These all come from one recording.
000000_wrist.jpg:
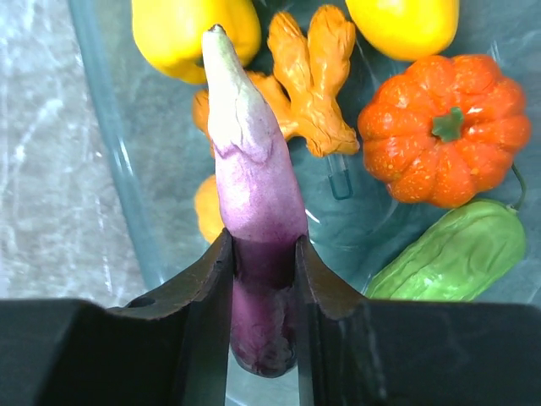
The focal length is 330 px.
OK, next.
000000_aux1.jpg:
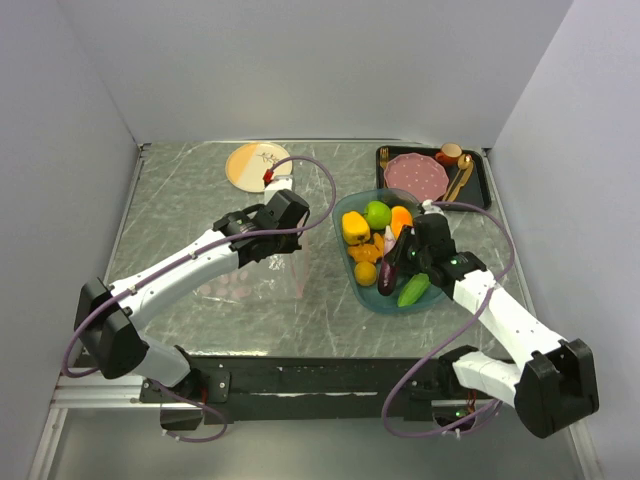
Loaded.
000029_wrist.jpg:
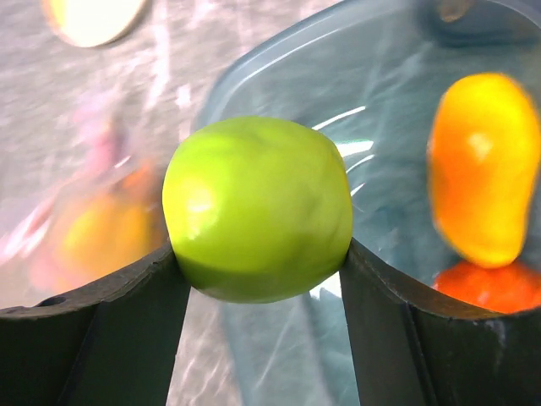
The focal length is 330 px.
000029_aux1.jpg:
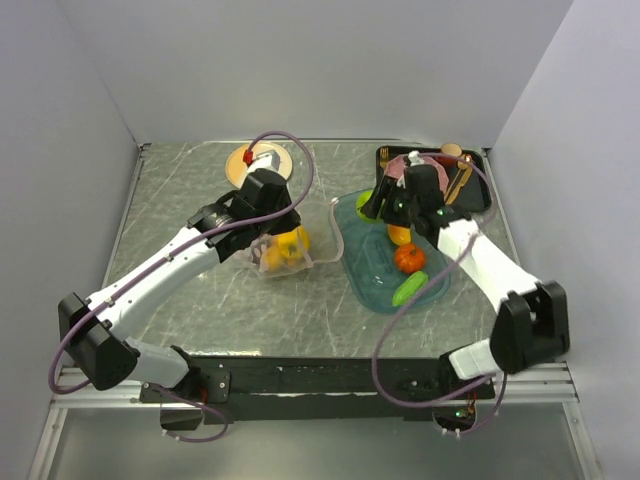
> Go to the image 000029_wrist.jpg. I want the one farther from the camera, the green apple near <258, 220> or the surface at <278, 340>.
The surface at <278, 340>.
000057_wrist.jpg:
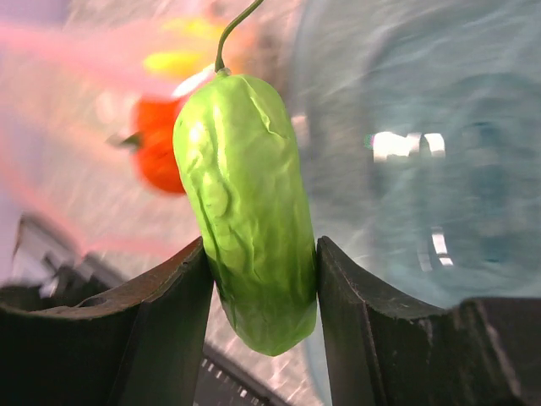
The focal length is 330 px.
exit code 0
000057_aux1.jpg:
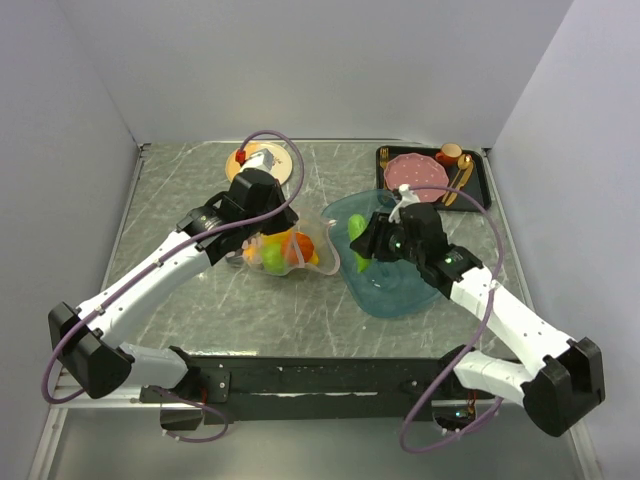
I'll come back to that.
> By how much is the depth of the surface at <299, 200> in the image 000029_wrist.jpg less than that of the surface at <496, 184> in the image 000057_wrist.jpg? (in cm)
14.1cm.
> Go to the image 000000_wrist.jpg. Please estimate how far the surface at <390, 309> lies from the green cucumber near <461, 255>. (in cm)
About 16.2cm.
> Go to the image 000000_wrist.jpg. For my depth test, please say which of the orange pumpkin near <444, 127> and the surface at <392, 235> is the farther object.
The surface at <392, 235>.
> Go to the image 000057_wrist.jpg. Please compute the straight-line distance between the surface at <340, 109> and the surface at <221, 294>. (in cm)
About 24.2cm.
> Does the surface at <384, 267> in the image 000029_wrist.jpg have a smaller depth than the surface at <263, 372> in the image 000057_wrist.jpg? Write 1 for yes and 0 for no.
1
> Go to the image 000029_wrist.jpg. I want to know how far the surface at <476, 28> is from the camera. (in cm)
About 23.4cm.
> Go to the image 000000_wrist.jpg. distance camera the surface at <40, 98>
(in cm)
About 34.2cm.
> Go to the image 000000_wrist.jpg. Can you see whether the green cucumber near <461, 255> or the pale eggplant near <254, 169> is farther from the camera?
The green cucumber.
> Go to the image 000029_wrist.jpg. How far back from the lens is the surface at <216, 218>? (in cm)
About 10.5cm.
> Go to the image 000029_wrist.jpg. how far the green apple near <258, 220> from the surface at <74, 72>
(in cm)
About 46.9cm.
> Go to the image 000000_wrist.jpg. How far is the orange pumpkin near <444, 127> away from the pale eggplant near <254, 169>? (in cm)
About 9.4cm.
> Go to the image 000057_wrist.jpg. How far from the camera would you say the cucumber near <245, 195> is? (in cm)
About 10.3cm.
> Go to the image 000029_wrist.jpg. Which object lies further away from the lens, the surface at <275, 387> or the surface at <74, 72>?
The surface at <74, 72>.
